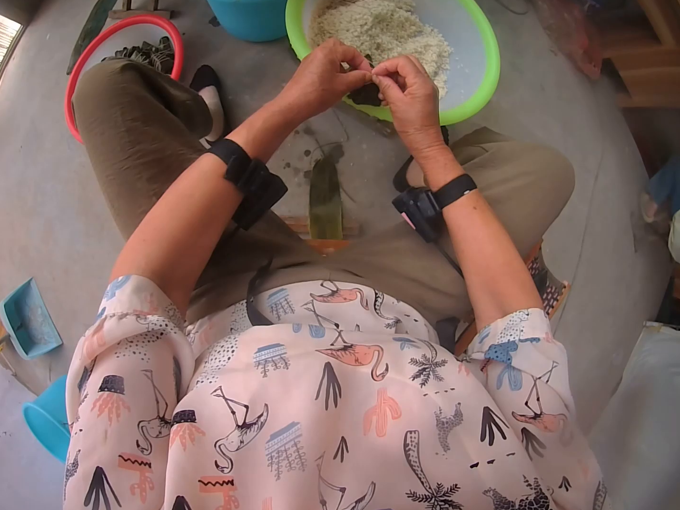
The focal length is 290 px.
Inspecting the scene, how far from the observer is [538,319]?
0.808ft

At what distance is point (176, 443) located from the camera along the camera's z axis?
0.12m

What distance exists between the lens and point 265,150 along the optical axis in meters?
0.27

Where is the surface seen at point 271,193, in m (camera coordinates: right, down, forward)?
(-0.077, -0.070, 0.321)

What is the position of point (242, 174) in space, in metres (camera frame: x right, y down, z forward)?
(-0.090, -0.075, 0.253)

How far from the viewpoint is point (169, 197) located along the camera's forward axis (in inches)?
8.66

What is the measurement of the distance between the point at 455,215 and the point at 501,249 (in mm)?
65

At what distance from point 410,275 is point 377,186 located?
1.535ft

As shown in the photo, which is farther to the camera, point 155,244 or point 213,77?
point 213,77

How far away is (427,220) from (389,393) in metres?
0.21

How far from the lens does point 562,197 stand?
12.69 inches

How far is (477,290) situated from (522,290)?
0.06m

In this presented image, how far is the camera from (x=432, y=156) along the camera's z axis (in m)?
0.31

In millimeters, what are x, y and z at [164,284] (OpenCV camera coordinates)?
(-150, 25, 218)

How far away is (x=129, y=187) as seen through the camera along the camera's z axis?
0.25 m

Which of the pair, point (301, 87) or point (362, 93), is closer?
point (301, 87)

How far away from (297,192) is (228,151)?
0.52m

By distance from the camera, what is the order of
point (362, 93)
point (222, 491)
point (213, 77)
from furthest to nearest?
point (213, 77)
point (362, 93)
point (222, 491)

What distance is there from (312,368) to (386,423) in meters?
0.07

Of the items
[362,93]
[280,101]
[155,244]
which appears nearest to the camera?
[155,244]

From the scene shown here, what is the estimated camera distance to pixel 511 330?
0.845 feet

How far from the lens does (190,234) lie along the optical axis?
8.74 inches

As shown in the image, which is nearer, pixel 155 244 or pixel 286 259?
pixel 155 244
